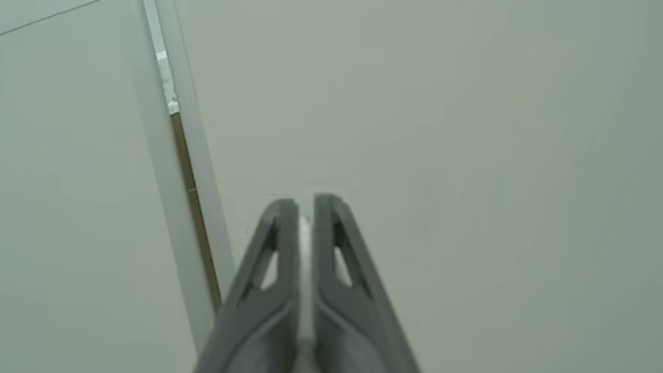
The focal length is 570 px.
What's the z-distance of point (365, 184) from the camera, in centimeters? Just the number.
76.0
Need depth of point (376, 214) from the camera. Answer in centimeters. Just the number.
75.8
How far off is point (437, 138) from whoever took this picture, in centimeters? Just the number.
75.0
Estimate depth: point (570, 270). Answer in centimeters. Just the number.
73.6
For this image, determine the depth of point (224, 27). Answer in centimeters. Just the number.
77.3
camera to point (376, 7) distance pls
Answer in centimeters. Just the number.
75.4
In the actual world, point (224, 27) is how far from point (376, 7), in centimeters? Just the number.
20.8
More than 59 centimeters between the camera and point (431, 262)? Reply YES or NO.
YES
